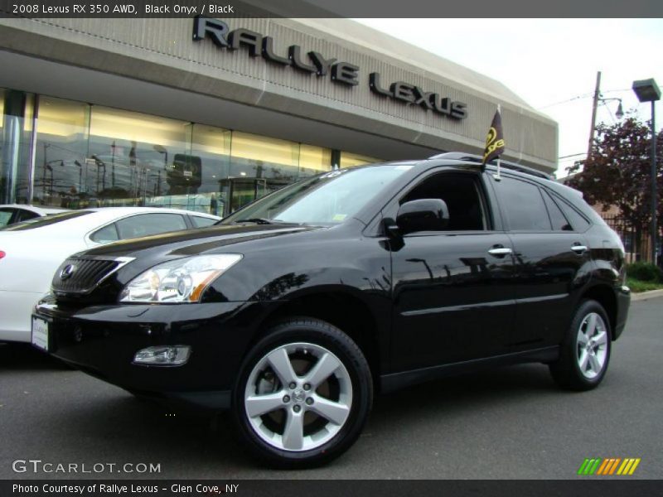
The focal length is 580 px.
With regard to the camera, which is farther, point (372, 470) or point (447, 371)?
point (447, 371)

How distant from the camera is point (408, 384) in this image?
341 centimetres

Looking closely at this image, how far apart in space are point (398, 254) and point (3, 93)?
39.7 feet

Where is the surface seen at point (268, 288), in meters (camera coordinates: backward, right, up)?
(-2.87, -0.31, -0.20)

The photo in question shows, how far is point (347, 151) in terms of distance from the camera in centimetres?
1819

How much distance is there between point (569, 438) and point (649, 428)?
683 millimetres

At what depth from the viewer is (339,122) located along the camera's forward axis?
14750 millimetres

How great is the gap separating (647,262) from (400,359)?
17719 millimetres

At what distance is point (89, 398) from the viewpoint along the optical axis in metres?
4.10

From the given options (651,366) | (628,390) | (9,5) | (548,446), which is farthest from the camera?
(9,5)

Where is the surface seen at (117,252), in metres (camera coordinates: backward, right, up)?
(-3.11, -1.15, -0.02)

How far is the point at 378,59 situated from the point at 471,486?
556 inches

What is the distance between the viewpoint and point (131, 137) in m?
14.0

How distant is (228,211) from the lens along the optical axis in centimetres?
1558

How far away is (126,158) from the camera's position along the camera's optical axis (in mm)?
14047

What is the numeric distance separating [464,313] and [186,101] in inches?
425

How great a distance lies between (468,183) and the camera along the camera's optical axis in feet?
13.7

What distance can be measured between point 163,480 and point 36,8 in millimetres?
9490

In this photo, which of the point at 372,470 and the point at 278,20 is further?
the point at 278,20

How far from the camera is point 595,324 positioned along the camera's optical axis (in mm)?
4789

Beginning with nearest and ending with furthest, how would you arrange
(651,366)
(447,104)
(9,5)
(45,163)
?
(651,366) → (9,5) → (45,163) → (447,104)

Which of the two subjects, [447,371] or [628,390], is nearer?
[447,371]

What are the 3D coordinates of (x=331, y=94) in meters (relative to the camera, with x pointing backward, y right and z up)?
(-14.25, 0.01, 3.82)
